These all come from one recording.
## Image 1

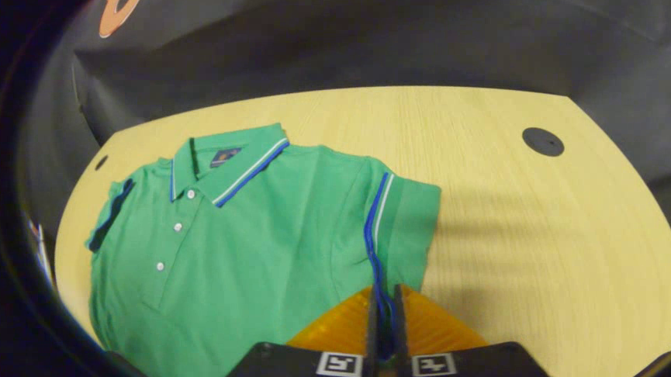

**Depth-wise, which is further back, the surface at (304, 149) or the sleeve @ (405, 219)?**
The surface at (304, 149).

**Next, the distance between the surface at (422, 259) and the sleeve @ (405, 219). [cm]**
3.7 centimeters.

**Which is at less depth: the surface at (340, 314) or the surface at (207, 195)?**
The surface at (340, 314).

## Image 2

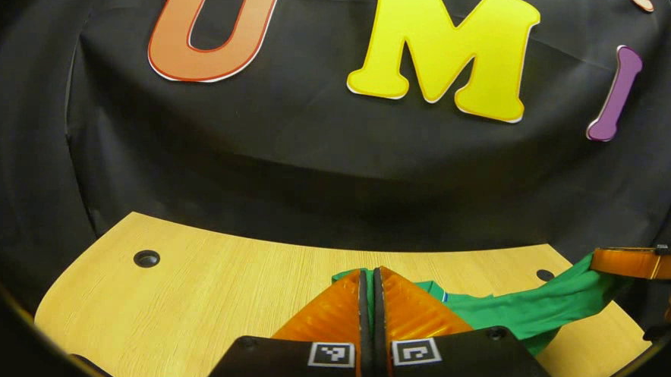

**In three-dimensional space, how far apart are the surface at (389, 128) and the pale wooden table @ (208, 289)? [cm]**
42.3 centimeters.

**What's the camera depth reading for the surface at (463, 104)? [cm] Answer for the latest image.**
33.1 centimeters.

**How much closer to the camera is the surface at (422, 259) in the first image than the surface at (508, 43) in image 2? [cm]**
10.7 centimeters.

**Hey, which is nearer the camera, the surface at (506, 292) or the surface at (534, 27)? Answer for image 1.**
The surface at (506, 292).

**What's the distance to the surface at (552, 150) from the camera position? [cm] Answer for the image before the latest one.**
18.4 centimeters.

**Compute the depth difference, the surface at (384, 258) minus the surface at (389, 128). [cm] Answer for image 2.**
8.3 centimeters.

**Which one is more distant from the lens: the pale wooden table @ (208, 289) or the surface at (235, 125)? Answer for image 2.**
The surface at (235, 125).

